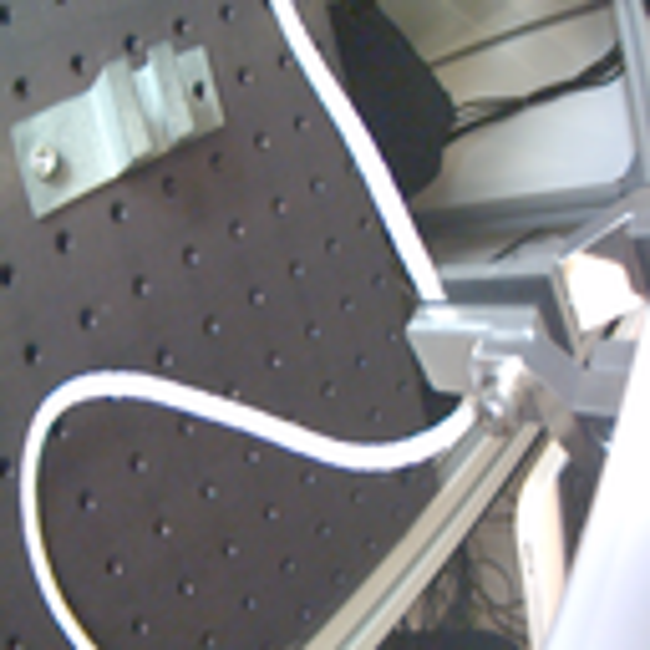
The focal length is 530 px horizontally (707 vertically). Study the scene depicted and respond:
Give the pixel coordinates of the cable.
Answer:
(256, 418)

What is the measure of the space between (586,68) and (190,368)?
33.11 inches

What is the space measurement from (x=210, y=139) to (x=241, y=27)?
4.6 cm

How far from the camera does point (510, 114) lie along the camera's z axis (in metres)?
0.94

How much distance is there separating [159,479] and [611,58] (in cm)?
85.4

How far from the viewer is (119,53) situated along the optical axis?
20.2cm

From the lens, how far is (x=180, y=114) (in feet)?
0.63

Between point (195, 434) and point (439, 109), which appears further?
point (439, 109)

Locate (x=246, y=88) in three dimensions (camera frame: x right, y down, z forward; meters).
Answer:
(-0.035, -0.083, 0.240)

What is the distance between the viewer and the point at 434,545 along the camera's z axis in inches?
13.39

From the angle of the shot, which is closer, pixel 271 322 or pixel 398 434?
pixel 271 322

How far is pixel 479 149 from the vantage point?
103.0cm

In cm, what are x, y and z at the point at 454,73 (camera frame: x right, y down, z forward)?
(27.2, -38.1, 101.5)

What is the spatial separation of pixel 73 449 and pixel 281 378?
101mm

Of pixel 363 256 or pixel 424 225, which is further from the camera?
pixel 424 225

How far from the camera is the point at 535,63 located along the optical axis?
2.870 feet

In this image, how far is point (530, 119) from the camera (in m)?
0.92

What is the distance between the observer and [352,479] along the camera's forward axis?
28.2 centimetres
